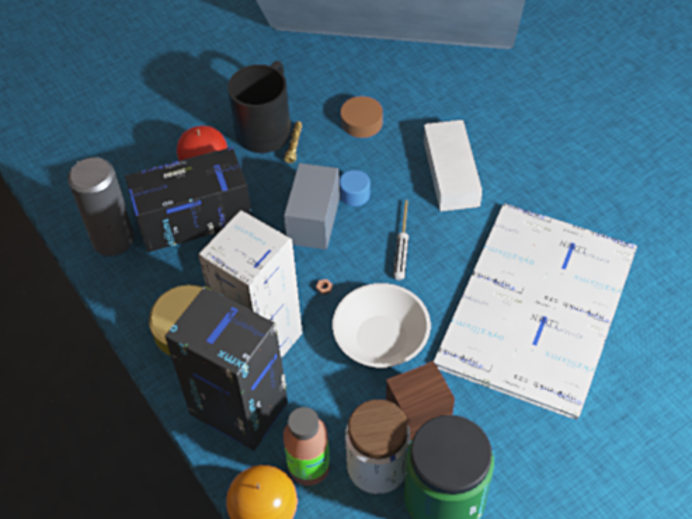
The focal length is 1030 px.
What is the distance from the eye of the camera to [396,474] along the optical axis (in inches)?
42.04

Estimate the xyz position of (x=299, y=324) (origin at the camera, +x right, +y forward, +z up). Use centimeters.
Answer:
(-5.3, 119.4, -7.5)

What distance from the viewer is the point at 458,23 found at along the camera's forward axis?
54.47 inches

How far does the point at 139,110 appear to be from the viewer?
1.424m

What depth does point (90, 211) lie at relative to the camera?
3.947 ft

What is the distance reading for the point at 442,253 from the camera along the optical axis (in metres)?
1.275

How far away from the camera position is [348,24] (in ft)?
4.741

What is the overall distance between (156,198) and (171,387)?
0.229 m

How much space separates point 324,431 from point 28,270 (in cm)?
139.4

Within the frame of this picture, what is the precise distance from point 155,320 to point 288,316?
15.9 cm

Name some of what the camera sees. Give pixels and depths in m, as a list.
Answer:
- box (229, 366): 0.993 m
- laptop (396, 0): 1.317 m
- mug (264, 119): 1.322 m

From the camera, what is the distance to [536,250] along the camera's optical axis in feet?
4.137

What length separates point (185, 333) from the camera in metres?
1.015

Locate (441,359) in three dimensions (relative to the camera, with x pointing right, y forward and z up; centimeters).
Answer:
(10.8, 117.8, -11.4)

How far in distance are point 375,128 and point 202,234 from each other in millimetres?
276
